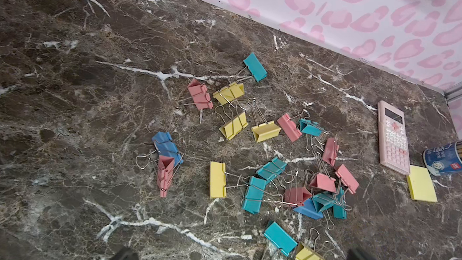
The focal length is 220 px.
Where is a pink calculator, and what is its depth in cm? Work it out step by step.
Pixel: (392, 132)
Opposite edges: (392, 105), (395, 170)
Size in the image = sqrt((395 - 392)**2 + (170 - 105)**2) = 65 px
True size ~ 16.4 cm
Distance = focal length * true size / size in the image = 220 * 16.4 / 65 = 55.5 cm
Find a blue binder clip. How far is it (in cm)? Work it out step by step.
Pixel: (274, 168)
Opposite edges: (262, 177), (283, 161)
Size in the image = sqrt((283 - 262)**2 + (177 - 161)**2) = 26 px
True size ~ 4.8 cm
Distance = focal length * true size / size in the image = 220 * 4.8 / 26 = 40.6 cm
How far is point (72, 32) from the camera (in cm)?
34.8
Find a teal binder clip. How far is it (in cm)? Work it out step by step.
Pixel: (276, 235)
Opposite edges: (267, 227), (292, 250)
Size in the image = sqrt((292 - 267)**2 + (250 - 227)**2) = 34 px
True size ~ 5.2 cm
Distance = focal length * true size / size in the image = 220 * 5.2 / 34 = 33.6 cm
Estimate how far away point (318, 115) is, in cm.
48.4
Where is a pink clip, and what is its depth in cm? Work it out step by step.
Pixel: (344, 173)
Opposite edges: (338, 167), (355, 189)
Size in the image = sqrt((355 - 338)**2 + (189 - 167)**2) = 28 px
True size ~ 5.2 cm
Distance = focal length * true size / size in the image = 220 * 5.2 / 28 = 40.9 cm
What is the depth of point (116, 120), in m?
0.328
